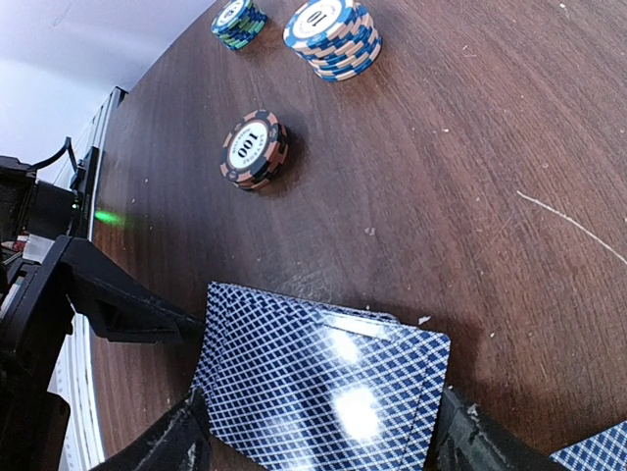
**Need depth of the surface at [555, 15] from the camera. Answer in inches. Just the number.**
3.9

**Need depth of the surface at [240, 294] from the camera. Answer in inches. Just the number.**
5.4

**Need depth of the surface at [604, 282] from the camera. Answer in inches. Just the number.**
3.0

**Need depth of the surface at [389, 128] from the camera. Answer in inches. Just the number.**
5.3

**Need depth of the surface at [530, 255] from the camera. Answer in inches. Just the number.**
3.6

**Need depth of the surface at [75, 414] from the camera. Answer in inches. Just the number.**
9.5

